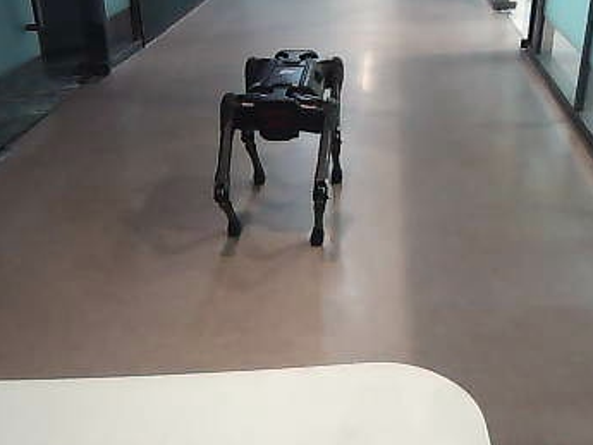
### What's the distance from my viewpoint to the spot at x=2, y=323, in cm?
~174.8 cm

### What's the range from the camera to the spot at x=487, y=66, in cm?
~358.1 cm

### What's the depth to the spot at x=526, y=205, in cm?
~228.6 cm

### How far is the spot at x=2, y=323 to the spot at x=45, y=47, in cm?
~173.9 cm

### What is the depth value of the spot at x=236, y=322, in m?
~1.729 m

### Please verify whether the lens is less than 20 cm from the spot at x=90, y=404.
No

